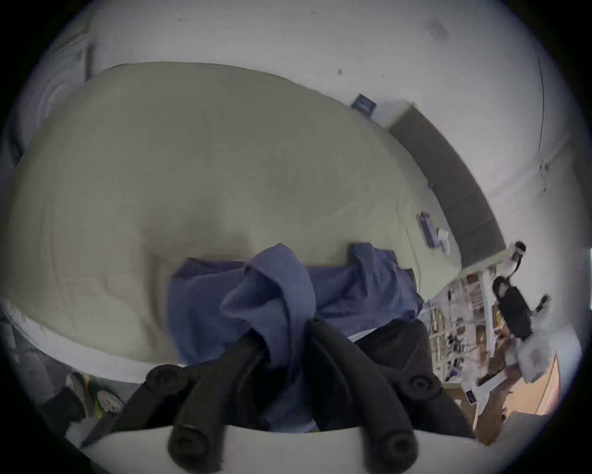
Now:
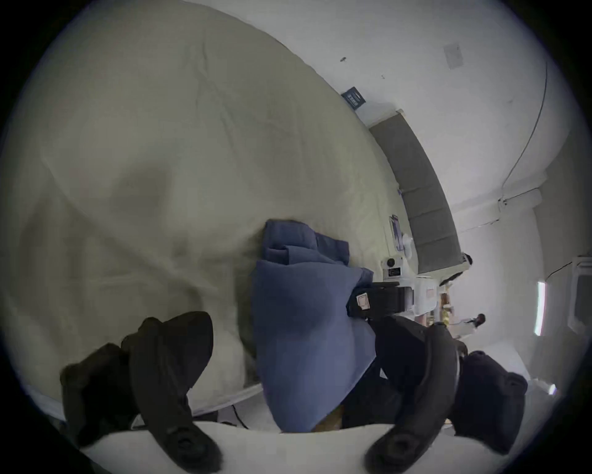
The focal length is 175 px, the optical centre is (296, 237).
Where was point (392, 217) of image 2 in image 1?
[421, 214]
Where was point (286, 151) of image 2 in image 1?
[277, 189]
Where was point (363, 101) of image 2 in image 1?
[374, 104]
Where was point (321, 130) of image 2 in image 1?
[318, 156]
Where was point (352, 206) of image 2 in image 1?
[355, 217]
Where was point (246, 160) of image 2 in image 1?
[243, 206]
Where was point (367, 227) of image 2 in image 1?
[375, 233]
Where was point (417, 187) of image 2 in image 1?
[446, 177]
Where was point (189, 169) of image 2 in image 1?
[207, 222]
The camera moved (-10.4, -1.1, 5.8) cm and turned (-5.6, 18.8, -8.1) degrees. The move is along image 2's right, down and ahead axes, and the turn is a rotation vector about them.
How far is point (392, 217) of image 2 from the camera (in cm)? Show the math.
Match in image 1: (421, 214)
Lens distortion: too large to triangulate
Depth by eye ≈ 67.2 cm
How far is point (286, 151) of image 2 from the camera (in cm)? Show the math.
Match in image 1: (277, 189)
Lens distortion: too large to triangulate
Depth by eye ≈ 22.1 cm
